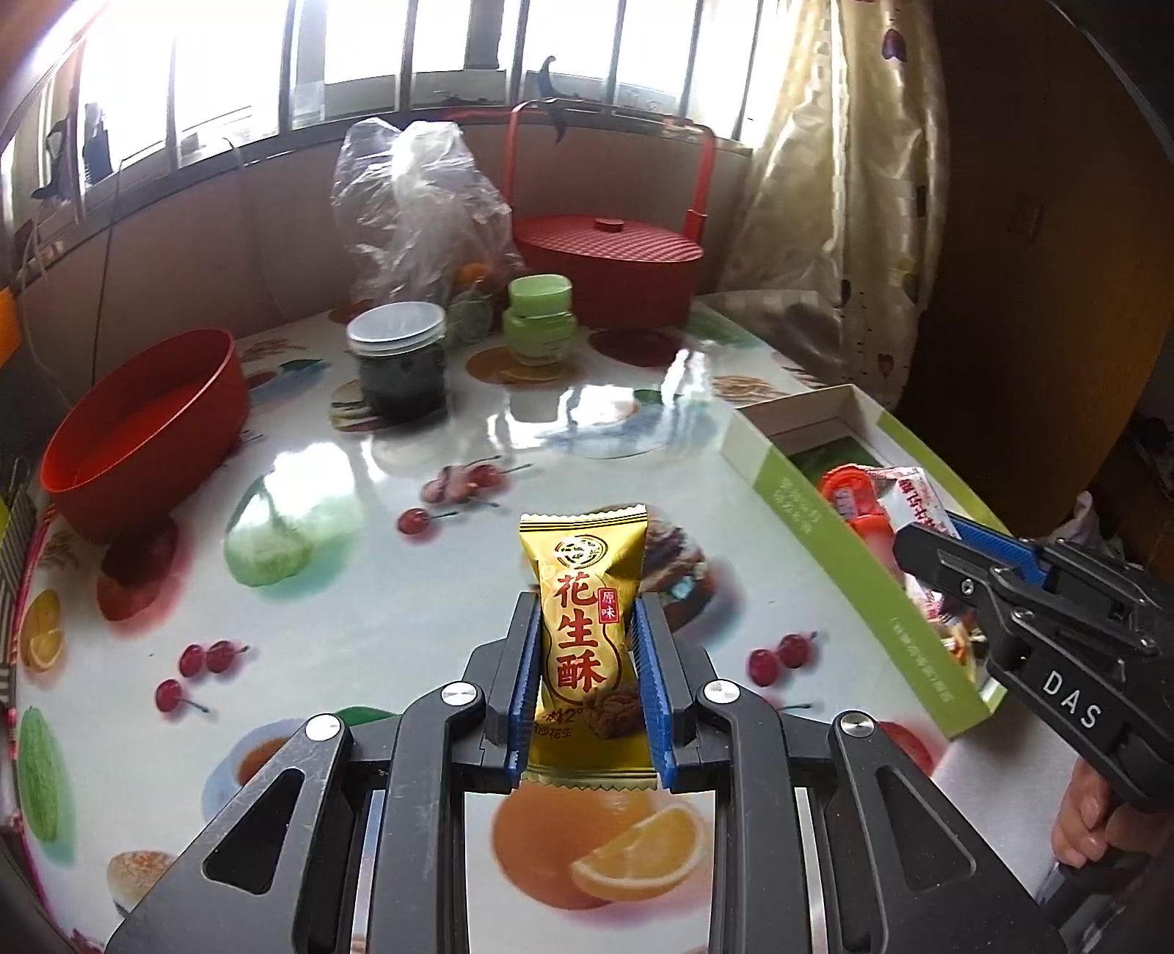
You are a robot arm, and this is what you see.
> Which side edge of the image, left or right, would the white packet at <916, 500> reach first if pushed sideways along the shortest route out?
right
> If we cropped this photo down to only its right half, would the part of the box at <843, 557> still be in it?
yes
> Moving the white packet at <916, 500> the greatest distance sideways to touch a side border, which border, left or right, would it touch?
left
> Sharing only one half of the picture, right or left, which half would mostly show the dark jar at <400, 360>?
left
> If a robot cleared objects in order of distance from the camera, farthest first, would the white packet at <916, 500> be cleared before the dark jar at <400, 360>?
no
